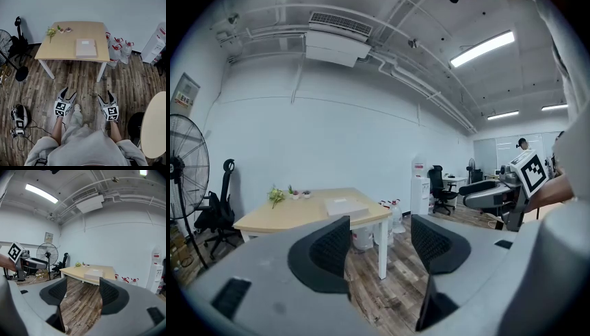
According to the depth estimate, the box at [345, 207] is 0.6 metres from the camera.
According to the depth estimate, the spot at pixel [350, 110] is 1.5 metres from the camera.
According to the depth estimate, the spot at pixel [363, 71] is 1.6 metres from the camera.
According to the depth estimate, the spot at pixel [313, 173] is 1.3 metres from the camera.
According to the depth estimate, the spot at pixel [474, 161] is 3.5 metres from the camera.
